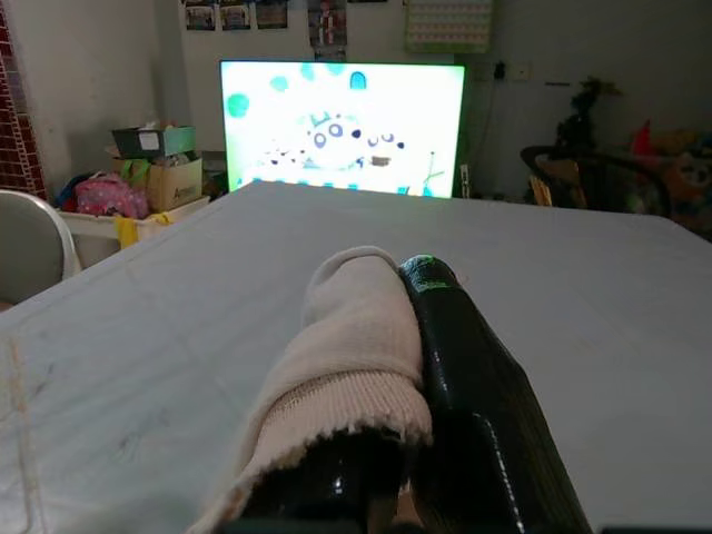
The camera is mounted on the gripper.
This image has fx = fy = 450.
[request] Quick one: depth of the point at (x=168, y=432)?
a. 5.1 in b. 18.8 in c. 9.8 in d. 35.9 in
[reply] c. 9.8 in
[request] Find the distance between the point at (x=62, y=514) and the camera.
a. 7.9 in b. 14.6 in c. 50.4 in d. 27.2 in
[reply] a. 7.9 in
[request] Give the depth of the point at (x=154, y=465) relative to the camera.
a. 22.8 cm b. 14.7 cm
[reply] a. 22.8 cm
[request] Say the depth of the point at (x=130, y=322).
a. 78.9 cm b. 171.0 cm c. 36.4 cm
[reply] c. 36.4 cm
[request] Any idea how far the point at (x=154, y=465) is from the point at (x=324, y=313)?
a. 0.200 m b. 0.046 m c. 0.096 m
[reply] a. 0.200 m
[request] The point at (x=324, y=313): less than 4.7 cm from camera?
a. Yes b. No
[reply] b. No
